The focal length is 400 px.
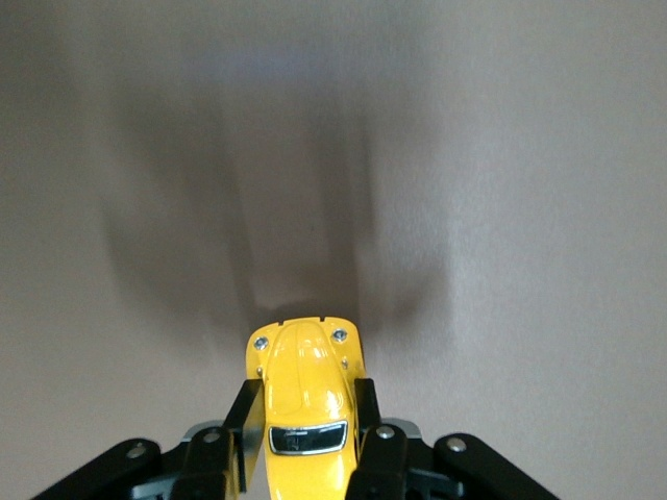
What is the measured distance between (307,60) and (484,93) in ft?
0.223

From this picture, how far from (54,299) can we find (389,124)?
0.166m

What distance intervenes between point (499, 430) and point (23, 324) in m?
0.223

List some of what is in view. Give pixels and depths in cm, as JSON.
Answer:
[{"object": "yellow beetle car", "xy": [304, 400], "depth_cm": 14.6}]

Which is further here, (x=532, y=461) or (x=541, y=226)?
(x=532, y=461)

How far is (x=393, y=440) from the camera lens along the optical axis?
0.369 feet

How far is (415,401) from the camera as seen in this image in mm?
180

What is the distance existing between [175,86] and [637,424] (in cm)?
24.2

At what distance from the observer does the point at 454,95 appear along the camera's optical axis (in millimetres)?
153

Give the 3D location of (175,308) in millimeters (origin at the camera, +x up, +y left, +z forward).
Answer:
(-25, 71, 178)

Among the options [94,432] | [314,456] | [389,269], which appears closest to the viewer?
[314,456]

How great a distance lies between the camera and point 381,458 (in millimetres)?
102

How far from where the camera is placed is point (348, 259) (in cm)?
16.9

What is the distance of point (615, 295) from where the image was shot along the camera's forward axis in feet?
0.540

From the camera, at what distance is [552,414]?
177mm

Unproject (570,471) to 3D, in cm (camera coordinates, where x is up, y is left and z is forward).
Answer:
(-10.1, -10.7, 18.3)

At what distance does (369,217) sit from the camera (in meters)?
0.165

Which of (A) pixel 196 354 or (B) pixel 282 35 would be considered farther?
(A) pixel 196 354
